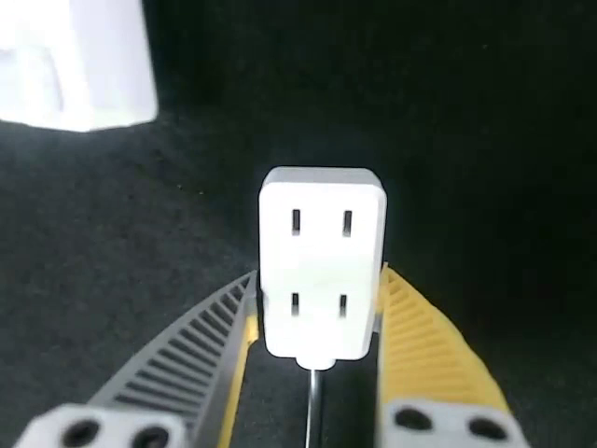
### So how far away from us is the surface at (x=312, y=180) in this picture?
about 10.0 centimeters

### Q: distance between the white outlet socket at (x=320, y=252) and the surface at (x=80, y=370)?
about 9.7 centimeters

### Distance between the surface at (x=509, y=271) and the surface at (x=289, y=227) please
about 6.8 centimeters

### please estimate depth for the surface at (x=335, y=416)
about 14.9 centimeters

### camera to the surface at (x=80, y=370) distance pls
about 14.3 centimeters

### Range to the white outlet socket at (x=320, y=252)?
about 10.6 centimeters

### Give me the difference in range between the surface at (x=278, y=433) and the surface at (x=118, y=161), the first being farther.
about 4.0 centimeters

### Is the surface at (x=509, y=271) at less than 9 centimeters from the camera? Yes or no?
no

